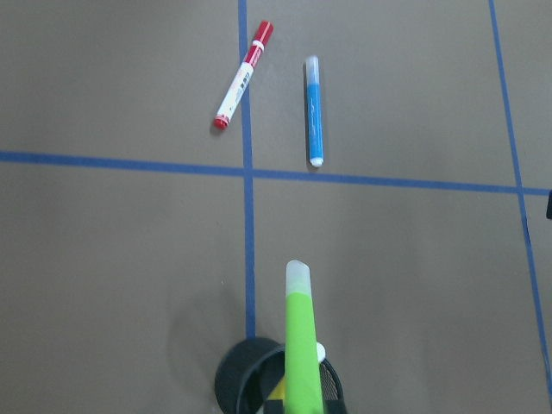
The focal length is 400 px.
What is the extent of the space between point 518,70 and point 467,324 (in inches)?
16.23

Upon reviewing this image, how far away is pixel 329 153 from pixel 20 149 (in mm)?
324

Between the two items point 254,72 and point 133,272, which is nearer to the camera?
point 133,272

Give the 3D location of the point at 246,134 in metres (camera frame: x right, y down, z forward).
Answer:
(-0.034, -0.084, 0.454)

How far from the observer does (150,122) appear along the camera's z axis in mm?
424

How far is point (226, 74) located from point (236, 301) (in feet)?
0.842

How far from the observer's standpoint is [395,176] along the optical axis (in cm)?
50.5

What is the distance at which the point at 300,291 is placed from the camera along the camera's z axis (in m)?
0.222

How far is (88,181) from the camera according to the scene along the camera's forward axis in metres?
0.391

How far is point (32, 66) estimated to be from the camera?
400mm

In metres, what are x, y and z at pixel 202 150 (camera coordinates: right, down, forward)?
(-0.080, -0.063, 0.434)

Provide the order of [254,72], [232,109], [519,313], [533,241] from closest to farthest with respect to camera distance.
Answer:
[232,109] < [254,72] < [519,313] < [533,241]

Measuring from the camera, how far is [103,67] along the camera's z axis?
422mm

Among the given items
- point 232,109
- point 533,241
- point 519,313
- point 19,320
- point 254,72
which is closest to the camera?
point 19,320

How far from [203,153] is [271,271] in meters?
0.146

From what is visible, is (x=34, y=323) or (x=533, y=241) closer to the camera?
(x=34, y=323)

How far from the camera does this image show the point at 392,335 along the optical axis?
453mm

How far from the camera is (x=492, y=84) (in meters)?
0.601

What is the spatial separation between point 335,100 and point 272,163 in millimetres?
126

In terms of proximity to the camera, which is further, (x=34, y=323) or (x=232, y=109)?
(x=232, y=109)

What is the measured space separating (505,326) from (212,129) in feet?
1.428

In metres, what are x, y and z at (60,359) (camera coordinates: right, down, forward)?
(-0.188, 0.132, 0.350)

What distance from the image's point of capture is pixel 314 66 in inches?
19.33
